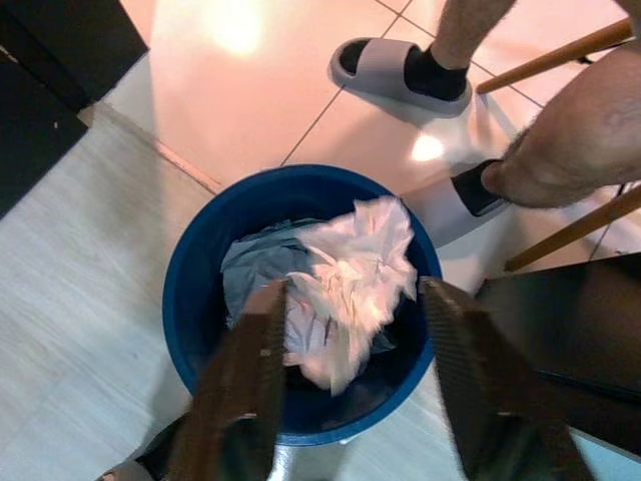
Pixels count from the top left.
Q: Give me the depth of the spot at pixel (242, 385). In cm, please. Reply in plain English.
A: It's about 7.3 cm away.
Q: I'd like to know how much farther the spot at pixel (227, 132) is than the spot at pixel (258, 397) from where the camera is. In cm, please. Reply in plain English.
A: Roughly 65.5 cm farther from the camera.
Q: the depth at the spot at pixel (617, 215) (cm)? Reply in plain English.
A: About 53.2 cm from the camera.
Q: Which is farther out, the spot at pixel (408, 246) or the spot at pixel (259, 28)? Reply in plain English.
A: Farther: the spot at pixel (259, 28)
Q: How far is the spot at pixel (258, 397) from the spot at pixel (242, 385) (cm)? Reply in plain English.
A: 0.4 cm
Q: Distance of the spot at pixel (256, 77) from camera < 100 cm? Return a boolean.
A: true
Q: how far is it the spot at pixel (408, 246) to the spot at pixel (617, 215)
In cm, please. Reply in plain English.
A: Somewhere around 31.5 cm.
